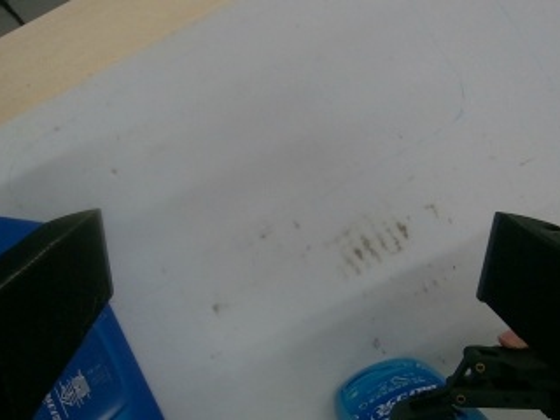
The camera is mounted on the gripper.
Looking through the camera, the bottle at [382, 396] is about 11.0 in away.
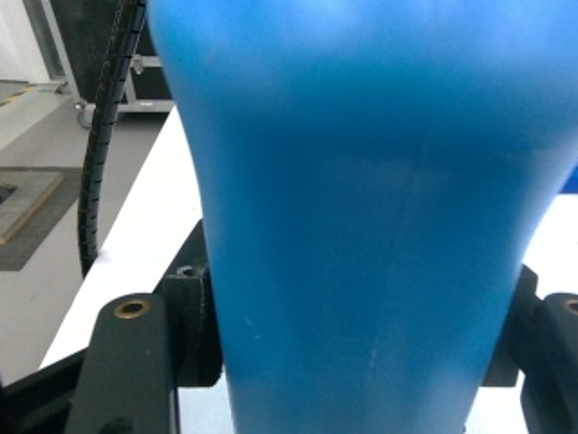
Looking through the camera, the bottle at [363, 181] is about 1.7 in away.
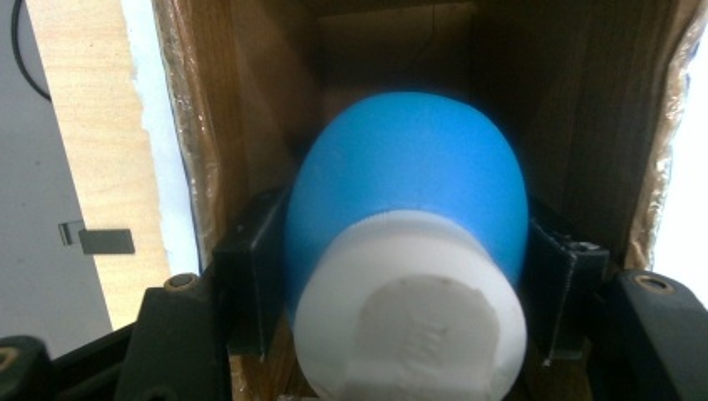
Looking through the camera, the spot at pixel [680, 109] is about 2.7 in away.
